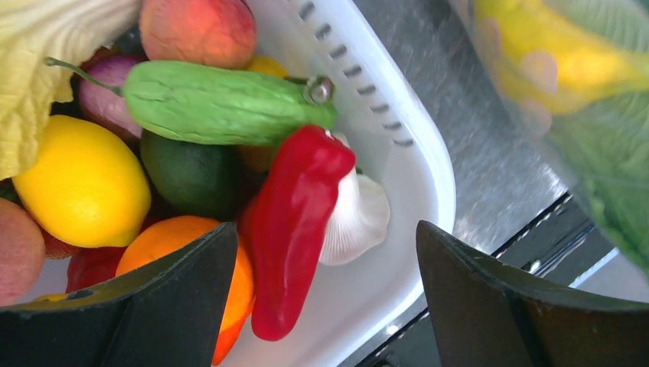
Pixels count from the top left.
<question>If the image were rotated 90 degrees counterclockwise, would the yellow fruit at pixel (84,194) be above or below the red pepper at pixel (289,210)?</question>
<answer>Below</answer>
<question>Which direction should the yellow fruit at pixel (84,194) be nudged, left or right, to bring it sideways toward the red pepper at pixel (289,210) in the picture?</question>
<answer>Right</answer>
